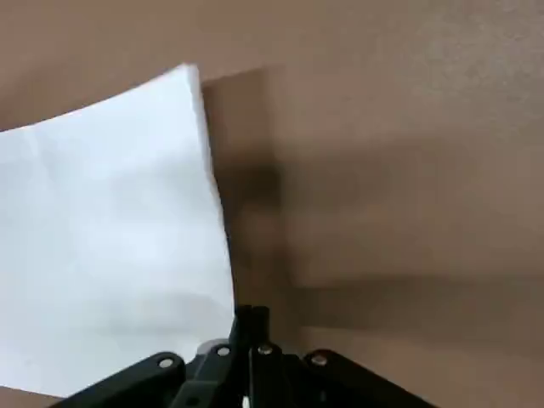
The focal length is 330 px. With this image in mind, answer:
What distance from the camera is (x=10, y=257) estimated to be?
0.241 metres

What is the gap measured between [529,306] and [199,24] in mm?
190

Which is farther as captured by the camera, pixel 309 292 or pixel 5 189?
pixel 5 189

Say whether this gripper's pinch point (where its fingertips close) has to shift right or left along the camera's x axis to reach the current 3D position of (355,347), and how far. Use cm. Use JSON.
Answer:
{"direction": "right", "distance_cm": 5.0}

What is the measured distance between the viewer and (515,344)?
0.138 metres

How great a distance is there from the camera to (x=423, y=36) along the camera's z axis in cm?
12.5

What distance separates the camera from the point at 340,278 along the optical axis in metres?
0.159

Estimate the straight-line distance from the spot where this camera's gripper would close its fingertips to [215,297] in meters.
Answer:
0.037

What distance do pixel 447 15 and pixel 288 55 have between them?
6.2 cm

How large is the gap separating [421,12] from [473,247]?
0.095 metres

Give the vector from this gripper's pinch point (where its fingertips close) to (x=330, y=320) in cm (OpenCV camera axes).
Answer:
(3.7, 0.4, 1.1)

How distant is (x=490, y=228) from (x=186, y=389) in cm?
12.6

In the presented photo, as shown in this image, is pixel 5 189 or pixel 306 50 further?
pixel 5 189

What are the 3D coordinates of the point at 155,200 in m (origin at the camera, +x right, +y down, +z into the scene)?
(-0.067, -0.003, 0.186)

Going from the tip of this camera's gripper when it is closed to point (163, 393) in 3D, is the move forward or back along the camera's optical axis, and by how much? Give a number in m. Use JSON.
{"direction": "back", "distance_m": 0.059}

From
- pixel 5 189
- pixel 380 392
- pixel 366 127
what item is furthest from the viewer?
pixel 5 189

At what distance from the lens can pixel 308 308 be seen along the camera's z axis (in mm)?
169

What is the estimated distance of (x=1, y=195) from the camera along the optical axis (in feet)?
0.748

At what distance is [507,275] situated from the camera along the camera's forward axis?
0.437 feet

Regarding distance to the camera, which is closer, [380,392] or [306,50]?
[380,392]

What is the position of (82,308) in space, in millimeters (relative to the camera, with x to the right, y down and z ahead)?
(-134, 73, 230)

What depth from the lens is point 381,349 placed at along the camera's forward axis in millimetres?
160

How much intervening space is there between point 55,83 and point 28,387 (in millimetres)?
254

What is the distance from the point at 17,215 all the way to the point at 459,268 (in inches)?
10.78

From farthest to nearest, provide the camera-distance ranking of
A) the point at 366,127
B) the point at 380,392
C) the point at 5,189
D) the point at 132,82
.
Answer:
the point at 5,189 > the point at 132,82 > the point at 366,127 > the point at 380,392

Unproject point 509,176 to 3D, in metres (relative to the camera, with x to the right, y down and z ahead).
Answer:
(0.091, -0.011, 0.125)

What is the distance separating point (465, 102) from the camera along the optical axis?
0.410 feet
